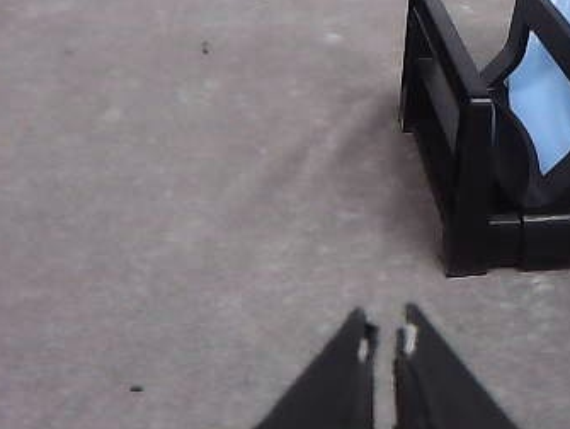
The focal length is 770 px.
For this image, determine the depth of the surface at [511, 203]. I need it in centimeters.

roughly 29.9 cm

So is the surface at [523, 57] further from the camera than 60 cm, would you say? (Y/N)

N

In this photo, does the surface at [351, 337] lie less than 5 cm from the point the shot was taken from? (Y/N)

N

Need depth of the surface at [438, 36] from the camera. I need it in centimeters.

roughly 30.3 cm

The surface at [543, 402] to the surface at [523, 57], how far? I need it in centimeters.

roughly 17.5 cm

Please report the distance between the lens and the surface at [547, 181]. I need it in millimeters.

roughly 297 mm

